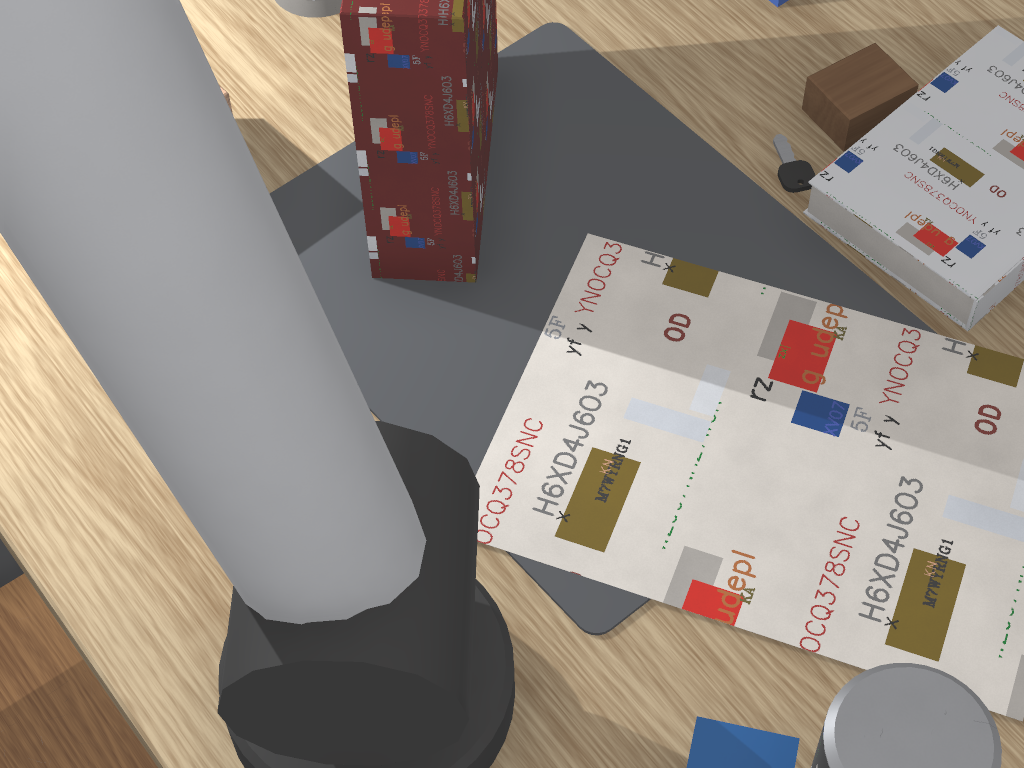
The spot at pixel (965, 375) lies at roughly one hundred two centimetres from the camera.
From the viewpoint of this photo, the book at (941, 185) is one hundred six centimetres away.
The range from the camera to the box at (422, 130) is ninety-six centimetres.
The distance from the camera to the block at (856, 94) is one hundred ten centimetres.
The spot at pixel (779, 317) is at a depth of one hundred four centimetres.
